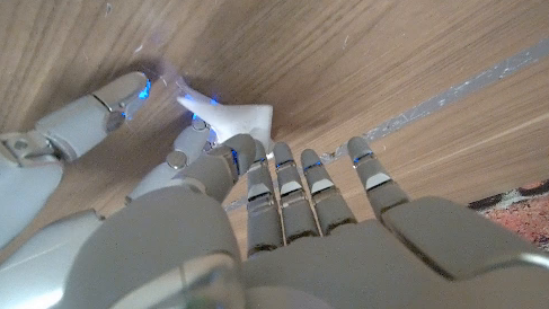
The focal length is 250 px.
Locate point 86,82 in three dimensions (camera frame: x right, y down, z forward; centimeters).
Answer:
(-13.0, -4.5, 17.1)

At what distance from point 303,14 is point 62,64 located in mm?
156

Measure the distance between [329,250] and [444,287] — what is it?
0.081ft

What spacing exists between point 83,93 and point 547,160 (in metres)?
0.50

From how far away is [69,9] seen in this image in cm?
13.9

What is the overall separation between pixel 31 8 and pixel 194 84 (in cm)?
9.2

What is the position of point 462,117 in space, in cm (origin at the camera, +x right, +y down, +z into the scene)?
(17.6, -3.1, 24.9)

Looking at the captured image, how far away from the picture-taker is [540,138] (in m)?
0.29

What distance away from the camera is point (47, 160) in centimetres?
10.7

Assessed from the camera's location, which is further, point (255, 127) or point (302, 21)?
point (255, 127)

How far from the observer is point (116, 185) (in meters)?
0.26

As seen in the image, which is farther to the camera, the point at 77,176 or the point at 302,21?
the point at 77,176

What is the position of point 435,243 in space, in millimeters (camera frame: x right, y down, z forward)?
(40, 21, 63)

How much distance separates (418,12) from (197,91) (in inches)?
6.02

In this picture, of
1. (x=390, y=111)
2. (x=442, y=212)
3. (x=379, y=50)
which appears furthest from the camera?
(x=390, y=111)

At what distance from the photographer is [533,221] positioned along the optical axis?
0.36 metres

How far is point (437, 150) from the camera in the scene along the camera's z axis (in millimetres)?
285

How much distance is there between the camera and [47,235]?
0.11m

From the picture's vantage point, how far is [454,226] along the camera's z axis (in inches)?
2.57

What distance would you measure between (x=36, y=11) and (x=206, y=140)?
11.1cm

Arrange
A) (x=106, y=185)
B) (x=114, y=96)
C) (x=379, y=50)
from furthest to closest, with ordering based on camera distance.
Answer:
(x=106, y=185) > (x=379, y=50) > (x=114, y=96)

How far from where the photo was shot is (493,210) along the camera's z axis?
0.39m

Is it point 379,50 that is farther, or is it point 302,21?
point 379,50
